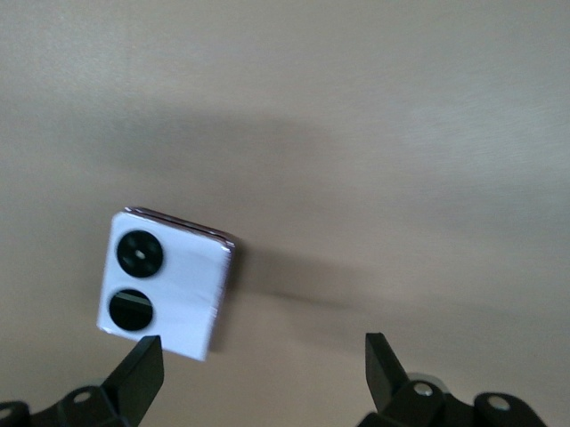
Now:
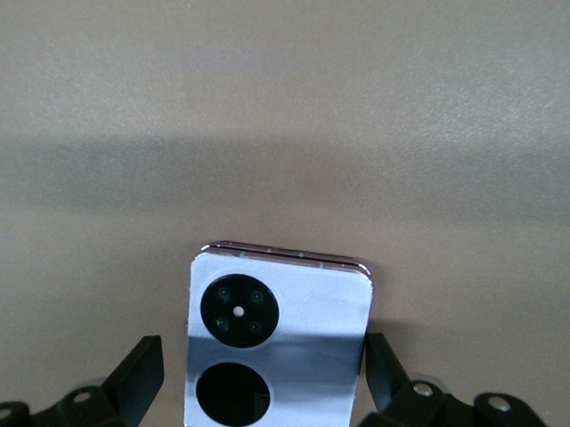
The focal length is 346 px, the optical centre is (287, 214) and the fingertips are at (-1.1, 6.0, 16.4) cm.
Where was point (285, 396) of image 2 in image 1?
[164, 314]
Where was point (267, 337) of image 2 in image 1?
[156, 274]
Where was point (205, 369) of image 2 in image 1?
[115, 291]
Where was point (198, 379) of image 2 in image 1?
[109, 297]
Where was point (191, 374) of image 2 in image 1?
[105, 293]
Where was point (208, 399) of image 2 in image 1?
[115, 311]
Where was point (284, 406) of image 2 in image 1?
[162, 321]
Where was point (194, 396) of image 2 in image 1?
[106, 308]
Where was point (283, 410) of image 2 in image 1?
[162, 323]
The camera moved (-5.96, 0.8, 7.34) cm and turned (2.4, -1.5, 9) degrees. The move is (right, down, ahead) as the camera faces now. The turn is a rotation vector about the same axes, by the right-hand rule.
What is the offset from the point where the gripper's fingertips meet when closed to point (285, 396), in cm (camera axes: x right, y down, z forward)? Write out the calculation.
In image 1: (164, 314)
Lens distortion: small
Corrected for the turn = (164, 314) rotated by (-2.4, 1.5, -9) degrees = (191, 346)
Disparity in x = 191 − 285 = -94 px
Pixels from centre = 191 − 287 = -96 px
Depth = (focal length × move right − pixels from centre × move ahead) ÷ disparity = (346 × (-5.96) − (-96) × 7.34) ÷ (-94) = (-2062.16 − (-704.64)) ÷ (-94) = -1357.52 ÷ (-94) = 14.4 cm
Right of the camera = (x − centre x) × depth ÷ focal length = (285 − 287) × 14.4 ÷ 346 = -0.1 cm
Down from the camera = (y − centre y) × depth ÷ focal length = (396 − 214) × 14.4 ÷ 346 = 7.6 cm
From the fingertips = (right, down, depth) − fingertips = (-0.1, 7.6, 14.4) − (-1.1, 6.0, 16.4) = (1.0, 1.6, -2.0) cm
Between the fingers? maybe
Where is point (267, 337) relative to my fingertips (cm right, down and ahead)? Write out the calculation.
In image 1: (156, 274)
Lens distortion: small
Corrected for the turn = (156, 274) rotated by (-2.4, 1.5, -9) degrees = (177, 307)
Disparity in x = 177 − 267 = -90 px
Pixels from centre = 177 − 287 = -110 px
Depth = (focal length × move right − pixels from centre × move ahead) ÷ disparity = (346 × (-5.96) − (-110) × 7.34) ÷ (-90) = (-2062.16 − (-807.4)) ÷ (-90) = -1254.76 ÷ (-90) = 13.9 cm
Right of the camera = (x − centre x) × depth ÷ focal length = (267 − 287) × 13.9 ÷ 346 = -0.8 cm
Down from the camera = (y − centre y) × depth ÷ focal length = (337 − 214) × 13.9 ÷ 346 = 4.9 cm
From the fingertips = (right, down, depth) − fingertips = (-0.8, 4.9, 13.9) − (-1.1, 6.0, 16.4) = (0.3, -1.1, -2.5) cm
Between the fingers? maybe
